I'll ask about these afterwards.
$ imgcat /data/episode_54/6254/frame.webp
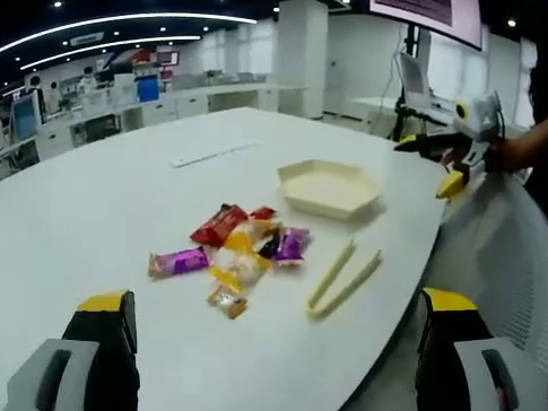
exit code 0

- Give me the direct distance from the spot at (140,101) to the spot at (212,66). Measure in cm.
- Somewhere around 474 cm.
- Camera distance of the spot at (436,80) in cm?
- Estimated at 317 cm.
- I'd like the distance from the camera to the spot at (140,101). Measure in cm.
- Looks like 206 cm.
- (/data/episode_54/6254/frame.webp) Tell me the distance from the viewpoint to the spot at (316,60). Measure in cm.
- Estimated at 389 cm.
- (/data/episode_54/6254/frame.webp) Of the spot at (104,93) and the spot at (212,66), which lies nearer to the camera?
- Pretty sure it's the spot at (104,93).
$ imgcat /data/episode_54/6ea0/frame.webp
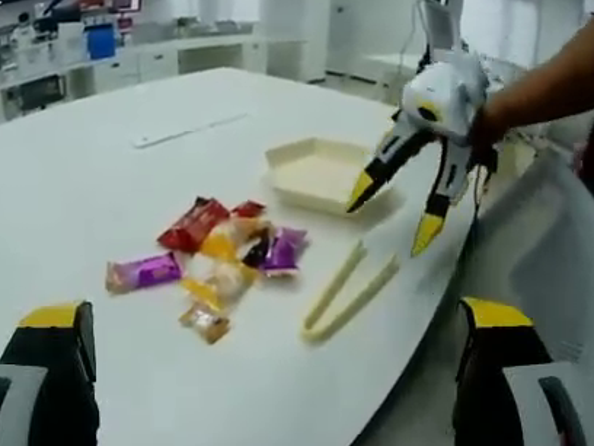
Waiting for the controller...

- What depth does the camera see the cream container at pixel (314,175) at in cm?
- The camera is 50 cm from the cream container at pixel (314,175).
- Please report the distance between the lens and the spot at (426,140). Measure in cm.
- Close to 32 cm.
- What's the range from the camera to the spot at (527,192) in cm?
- About 35 cm.
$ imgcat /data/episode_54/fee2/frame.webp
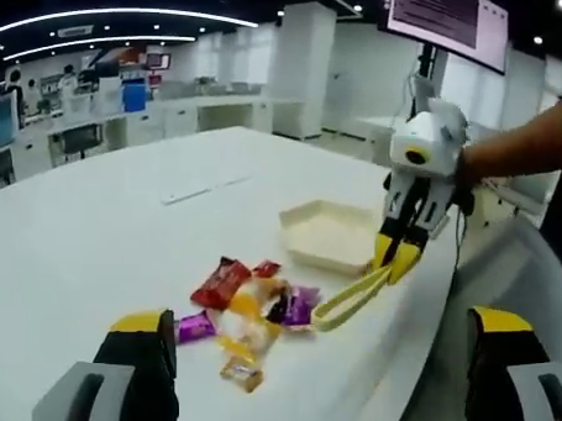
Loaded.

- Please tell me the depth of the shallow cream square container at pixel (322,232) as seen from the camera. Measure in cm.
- About 50 cm.
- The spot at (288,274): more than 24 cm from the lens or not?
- Yes
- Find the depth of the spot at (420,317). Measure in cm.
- That's 31 cm.
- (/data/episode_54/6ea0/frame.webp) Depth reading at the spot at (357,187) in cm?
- The depth is 33 cm.
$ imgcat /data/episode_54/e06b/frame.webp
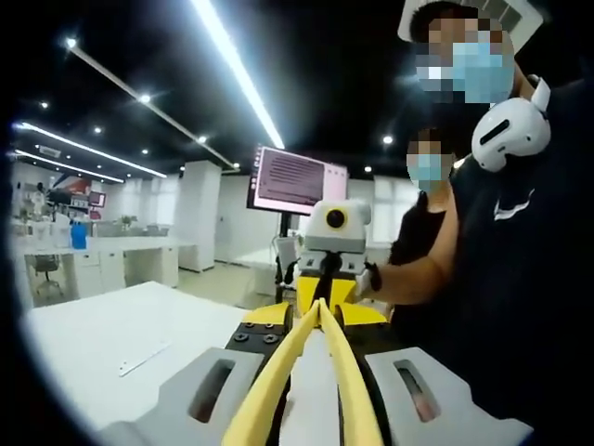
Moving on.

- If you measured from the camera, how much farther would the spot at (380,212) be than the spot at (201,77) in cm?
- Roughly 301 cm.
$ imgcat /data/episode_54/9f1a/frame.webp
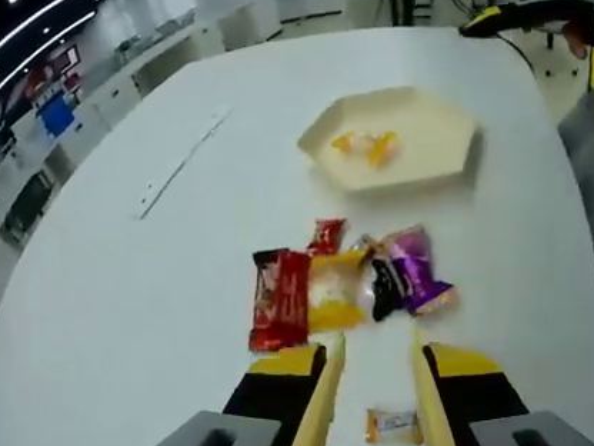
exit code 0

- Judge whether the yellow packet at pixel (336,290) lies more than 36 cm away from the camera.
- No
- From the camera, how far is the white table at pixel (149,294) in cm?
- About 33 cm from the camera.
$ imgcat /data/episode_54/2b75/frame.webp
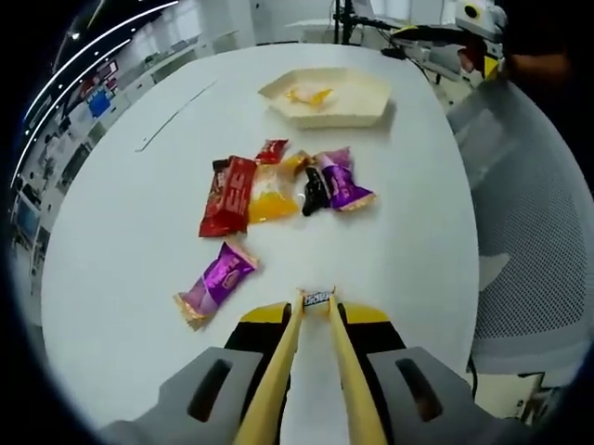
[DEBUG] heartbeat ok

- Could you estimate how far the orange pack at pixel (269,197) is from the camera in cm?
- 17 cm from the camera.
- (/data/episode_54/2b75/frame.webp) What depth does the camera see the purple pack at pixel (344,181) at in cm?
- 18 cm, roughly.
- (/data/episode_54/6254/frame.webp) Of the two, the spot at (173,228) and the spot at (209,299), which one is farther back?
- The spot at (173,228) is farther.
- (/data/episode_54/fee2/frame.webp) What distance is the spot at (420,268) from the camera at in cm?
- It's roughly 41 cm from the lens.
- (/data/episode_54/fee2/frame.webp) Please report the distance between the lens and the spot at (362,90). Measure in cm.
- Close to 441 cm.
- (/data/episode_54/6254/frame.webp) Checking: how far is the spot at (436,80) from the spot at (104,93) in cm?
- I'd say 501 cm.
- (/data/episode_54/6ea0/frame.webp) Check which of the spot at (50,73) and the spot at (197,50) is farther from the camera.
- The more distant is the spot at (197,50).
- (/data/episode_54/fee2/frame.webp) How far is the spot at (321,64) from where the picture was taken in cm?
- Estimated at 408 cm.
